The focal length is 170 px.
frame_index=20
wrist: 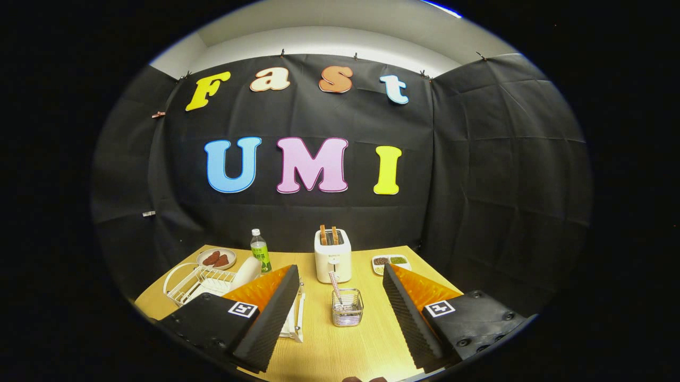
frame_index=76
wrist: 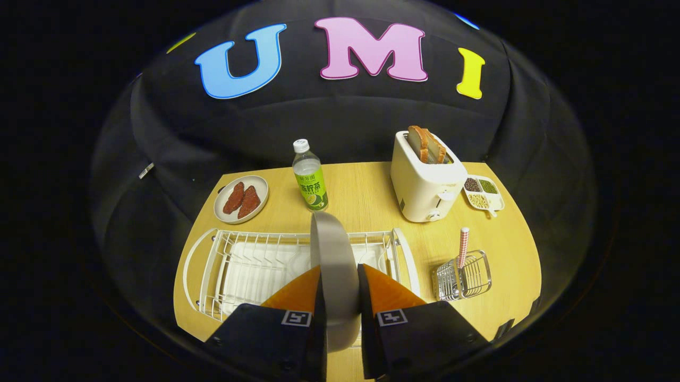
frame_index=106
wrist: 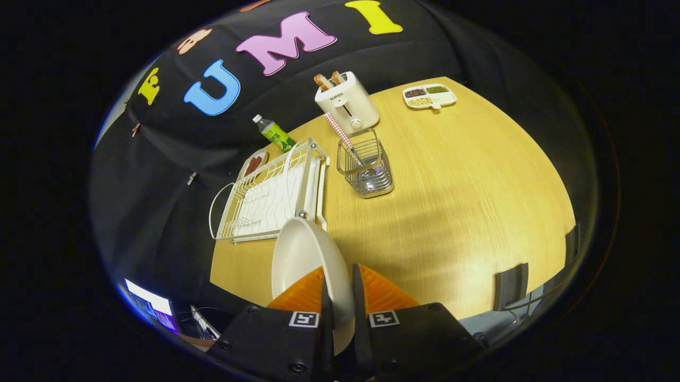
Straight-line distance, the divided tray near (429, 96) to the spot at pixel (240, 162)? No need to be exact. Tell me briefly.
~1058 millimeters

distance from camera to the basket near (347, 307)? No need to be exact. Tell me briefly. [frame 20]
It's roughly 397 millimeters from the lens.

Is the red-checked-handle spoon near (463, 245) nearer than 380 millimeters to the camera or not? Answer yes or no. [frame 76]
Yes

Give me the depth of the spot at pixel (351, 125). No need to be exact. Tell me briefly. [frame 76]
That's 530 millimeters.

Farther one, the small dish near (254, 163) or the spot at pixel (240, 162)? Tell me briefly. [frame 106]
Probably the spot at pixel (240, 162).

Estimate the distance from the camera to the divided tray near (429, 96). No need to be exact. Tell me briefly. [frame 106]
About 373 millimeters from the camera.

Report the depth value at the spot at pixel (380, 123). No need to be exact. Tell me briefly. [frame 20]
Its depth is about 869 millimeters.

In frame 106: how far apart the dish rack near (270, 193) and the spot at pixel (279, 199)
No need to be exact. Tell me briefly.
Straight line: 62 millimeters.

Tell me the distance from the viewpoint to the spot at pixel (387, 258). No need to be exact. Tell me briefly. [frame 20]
Looks like 688 millimeters.

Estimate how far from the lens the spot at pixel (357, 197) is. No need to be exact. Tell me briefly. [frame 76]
476 millimeters from the camera.

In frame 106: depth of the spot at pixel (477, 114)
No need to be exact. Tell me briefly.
Roughly 294 millimeters from the viewpoint.

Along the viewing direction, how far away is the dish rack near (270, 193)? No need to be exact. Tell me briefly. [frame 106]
528 millimeters, roughly.

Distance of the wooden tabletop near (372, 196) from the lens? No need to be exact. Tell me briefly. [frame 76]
Roughly 475 millimeters.

